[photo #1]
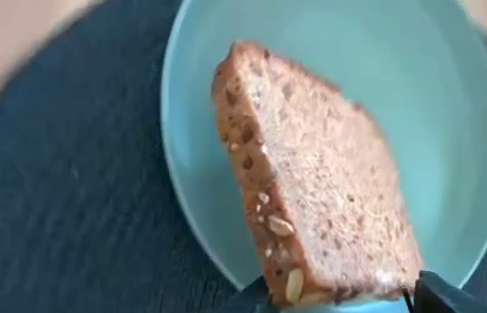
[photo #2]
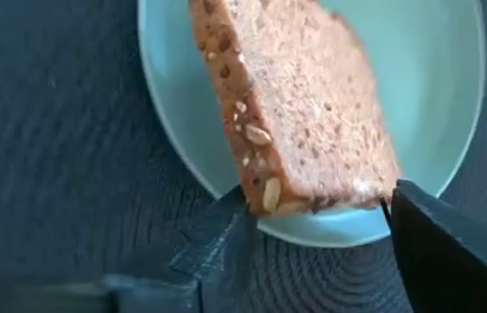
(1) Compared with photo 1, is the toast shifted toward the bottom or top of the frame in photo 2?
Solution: top
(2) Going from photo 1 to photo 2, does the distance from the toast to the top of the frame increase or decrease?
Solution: decrease
